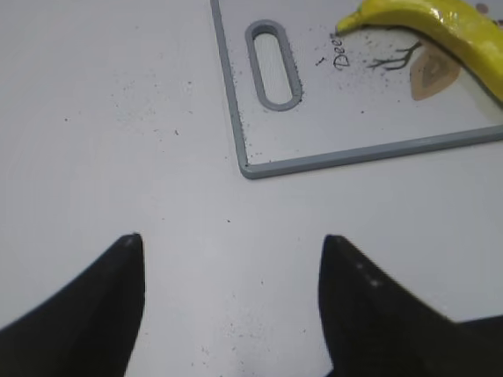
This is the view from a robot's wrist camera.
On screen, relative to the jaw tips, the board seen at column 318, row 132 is higher.
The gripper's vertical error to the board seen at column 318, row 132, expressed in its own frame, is 1.6 inches down.
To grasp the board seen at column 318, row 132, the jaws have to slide right.
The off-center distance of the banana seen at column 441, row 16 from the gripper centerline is 7.3 inches to the right.
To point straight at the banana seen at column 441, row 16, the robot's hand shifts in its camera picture up.
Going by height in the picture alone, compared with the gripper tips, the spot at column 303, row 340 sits lower.
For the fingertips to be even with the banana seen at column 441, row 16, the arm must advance 11.7 inches.
